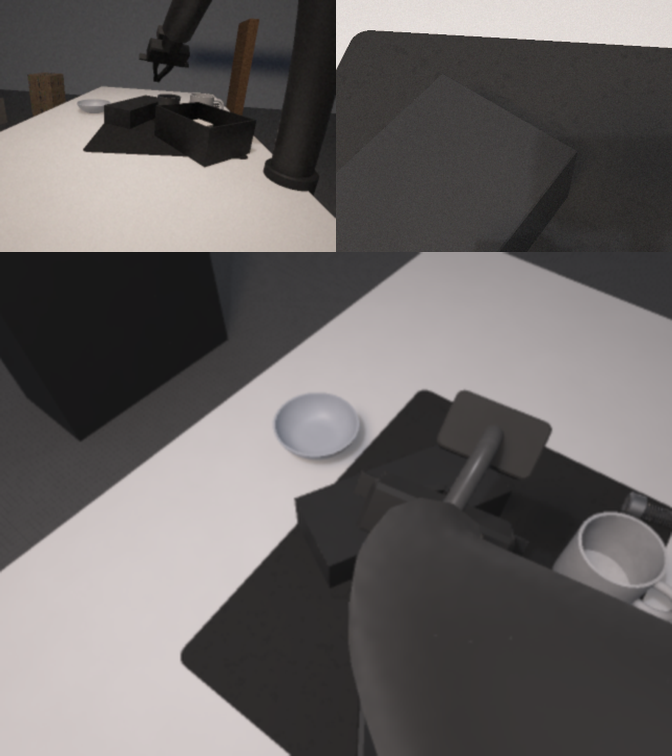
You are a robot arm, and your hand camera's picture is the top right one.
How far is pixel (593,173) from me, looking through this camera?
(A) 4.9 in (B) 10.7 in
B
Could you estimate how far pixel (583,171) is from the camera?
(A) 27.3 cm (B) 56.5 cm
A
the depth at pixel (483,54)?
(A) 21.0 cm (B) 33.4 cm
B
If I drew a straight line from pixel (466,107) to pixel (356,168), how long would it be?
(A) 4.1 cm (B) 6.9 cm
B
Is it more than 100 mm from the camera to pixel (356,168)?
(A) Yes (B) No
A
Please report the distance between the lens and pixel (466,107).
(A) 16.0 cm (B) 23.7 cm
B
